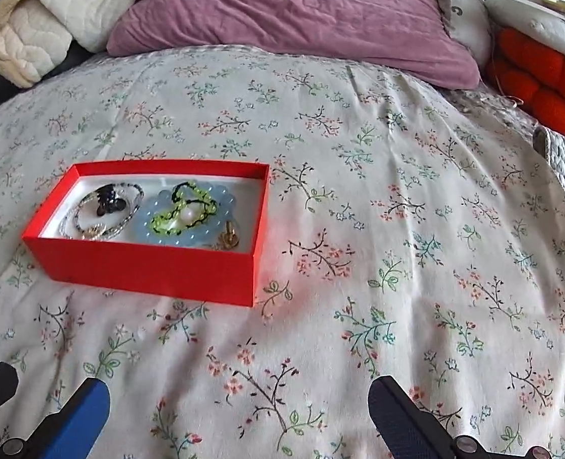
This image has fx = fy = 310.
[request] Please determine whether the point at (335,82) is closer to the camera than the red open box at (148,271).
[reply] no
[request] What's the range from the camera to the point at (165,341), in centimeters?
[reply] The depth is 18.3cm.
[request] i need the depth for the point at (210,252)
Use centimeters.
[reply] The point at (210,252) sits about 17.1cm away.
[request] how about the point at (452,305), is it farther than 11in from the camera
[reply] no
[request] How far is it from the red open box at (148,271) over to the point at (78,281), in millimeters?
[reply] About 74mm.
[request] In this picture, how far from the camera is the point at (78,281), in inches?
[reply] Its depth is about 8.0in.
